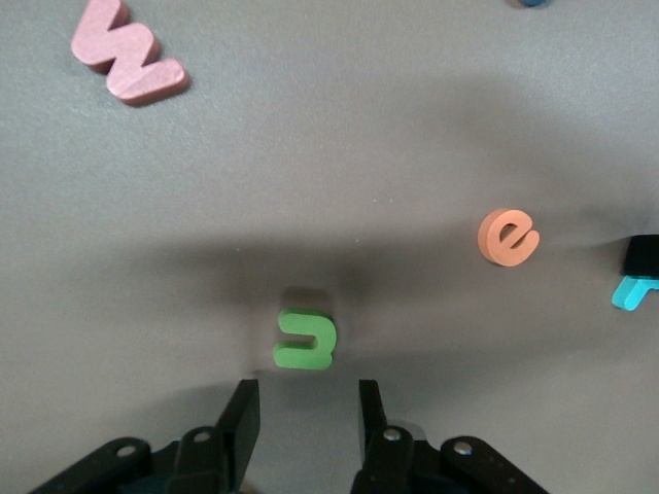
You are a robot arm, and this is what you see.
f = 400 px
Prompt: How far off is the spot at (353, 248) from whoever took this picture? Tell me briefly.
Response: The spot at (353, 248) sits 16.7 cm from the camera.

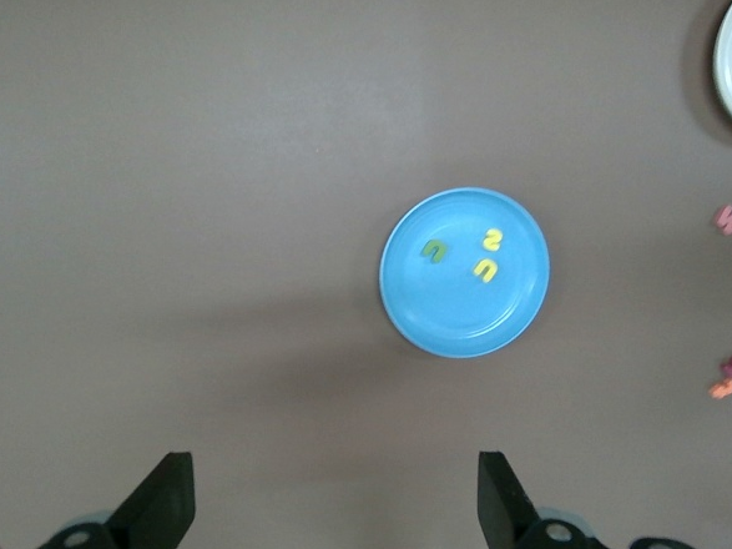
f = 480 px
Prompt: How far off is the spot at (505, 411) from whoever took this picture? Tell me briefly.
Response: The spot at (505, 411) sits 61.3 cm from the camera.

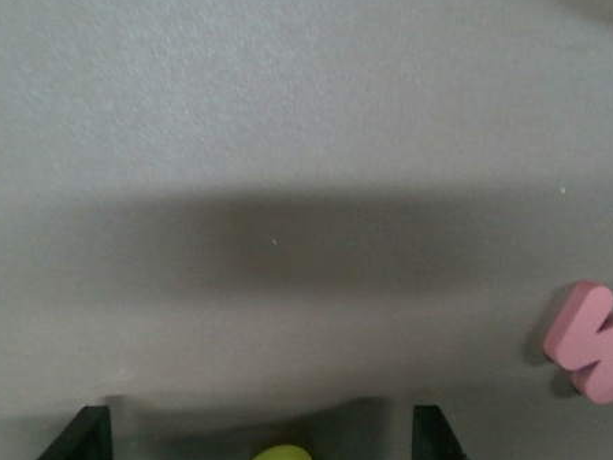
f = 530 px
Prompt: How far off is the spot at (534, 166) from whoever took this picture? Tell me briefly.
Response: The spot at (534, 166) sits 14.8 cm from the camera.

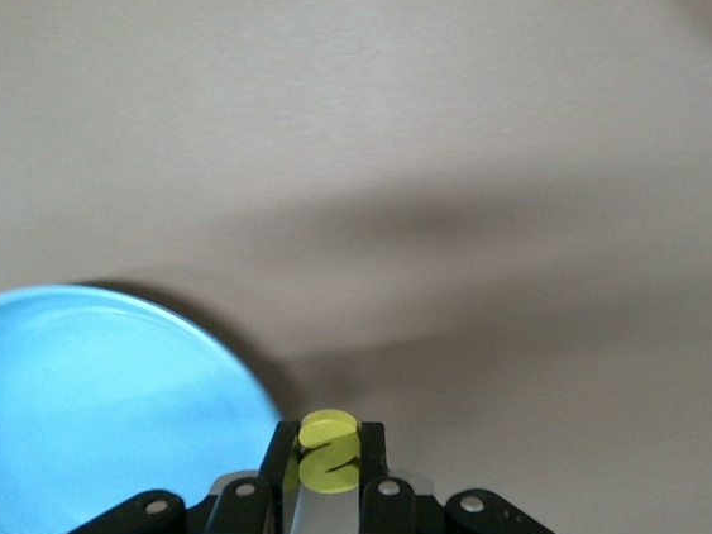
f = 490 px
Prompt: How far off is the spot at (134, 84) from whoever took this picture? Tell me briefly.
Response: The spot at (134, 84) sits 21.6 cm from the camera.

